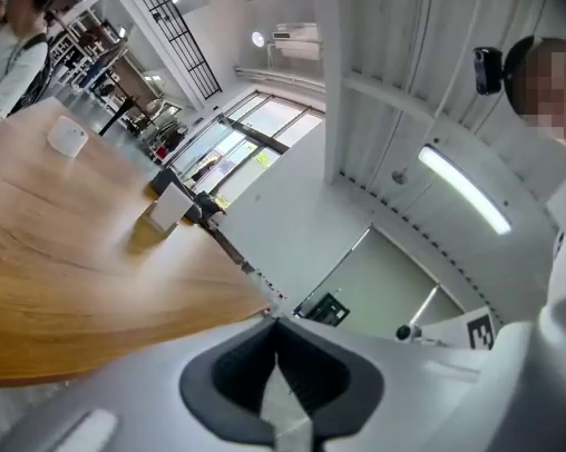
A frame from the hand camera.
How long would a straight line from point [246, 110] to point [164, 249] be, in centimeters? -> 587.3 cm
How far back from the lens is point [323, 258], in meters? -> 2.875 m
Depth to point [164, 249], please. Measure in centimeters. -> 39.2 cm
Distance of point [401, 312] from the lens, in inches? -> 98.2 in
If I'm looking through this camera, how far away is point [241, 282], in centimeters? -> 74.8 cm
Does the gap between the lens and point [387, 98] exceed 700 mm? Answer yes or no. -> yes
